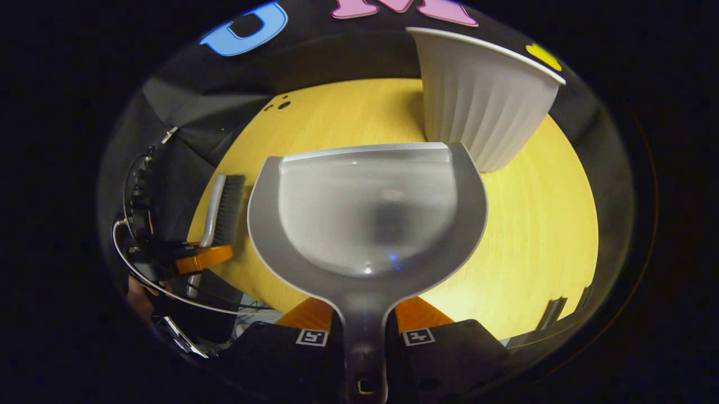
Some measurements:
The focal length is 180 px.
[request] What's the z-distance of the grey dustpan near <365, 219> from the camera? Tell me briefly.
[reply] 161 millimetres, roughly.
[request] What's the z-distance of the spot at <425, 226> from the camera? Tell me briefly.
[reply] 151 millimetres, roughly.
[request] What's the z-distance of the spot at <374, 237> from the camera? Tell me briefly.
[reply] 155 millimetres, roughly.
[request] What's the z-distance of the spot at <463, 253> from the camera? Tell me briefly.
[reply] 110 millimetres, roughly.
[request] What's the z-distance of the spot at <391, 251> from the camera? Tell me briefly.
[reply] 149 millimetres, roughly.
